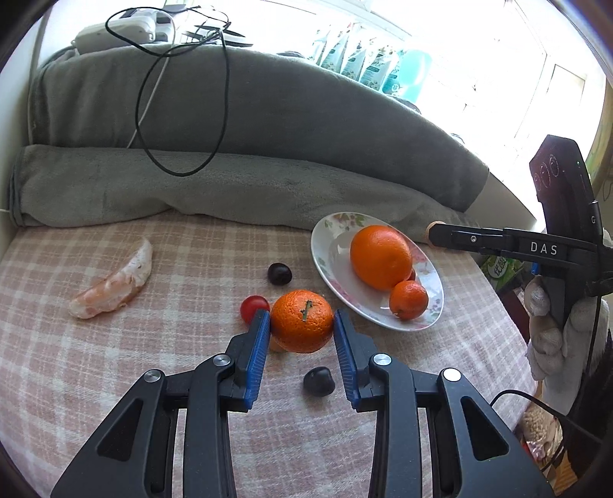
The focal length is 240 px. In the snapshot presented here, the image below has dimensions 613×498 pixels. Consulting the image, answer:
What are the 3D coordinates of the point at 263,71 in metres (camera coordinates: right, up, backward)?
(-0.042, 0.200, -0.200)

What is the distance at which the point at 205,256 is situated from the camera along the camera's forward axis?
229mm

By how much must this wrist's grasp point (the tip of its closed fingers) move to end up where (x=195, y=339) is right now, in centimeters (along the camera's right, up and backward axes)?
(-8.4, -3.4, -3.6)

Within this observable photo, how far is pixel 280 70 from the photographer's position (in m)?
0.204

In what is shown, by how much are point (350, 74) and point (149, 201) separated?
637 mm

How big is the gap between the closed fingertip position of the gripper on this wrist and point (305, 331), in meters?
0.019

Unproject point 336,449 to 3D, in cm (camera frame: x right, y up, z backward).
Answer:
(2.7, -14.8, -13.1)

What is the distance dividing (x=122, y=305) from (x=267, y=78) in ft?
0.886

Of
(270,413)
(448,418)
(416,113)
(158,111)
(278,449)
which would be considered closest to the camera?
(448,418)

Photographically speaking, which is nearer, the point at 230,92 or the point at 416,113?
the point at 230,92

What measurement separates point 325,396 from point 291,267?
13.9 centimetres

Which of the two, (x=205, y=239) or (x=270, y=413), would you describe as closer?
(x=270, y=413)

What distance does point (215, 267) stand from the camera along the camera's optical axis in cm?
22.4

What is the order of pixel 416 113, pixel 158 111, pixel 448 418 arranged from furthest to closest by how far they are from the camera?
1. pixel 416 113
2. pixel 158 111
3. pixel 448 418

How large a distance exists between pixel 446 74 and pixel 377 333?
138.9cm

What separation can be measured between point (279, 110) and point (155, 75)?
155 millimetres

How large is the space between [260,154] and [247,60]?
0.404 feet

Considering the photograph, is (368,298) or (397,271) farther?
(368,298)

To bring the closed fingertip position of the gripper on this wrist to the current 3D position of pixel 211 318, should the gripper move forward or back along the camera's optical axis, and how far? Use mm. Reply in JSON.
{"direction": "forward", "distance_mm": 55}

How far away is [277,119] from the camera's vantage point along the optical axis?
0.813 feet

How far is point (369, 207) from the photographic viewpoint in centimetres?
33.5

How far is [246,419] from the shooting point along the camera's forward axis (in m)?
0.135

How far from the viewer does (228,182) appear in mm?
240

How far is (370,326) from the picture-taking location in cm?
23.1

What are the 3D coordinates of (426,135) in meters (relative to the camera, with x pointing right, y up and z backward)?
(0.195, 0.183, -0.296)

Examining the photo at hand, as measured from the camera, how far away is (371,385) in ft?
0.223

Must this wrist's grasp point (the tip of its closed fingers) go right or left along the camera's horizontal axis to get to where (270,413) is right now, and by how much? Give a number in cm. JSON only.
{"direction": "left", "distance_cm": 2.2}
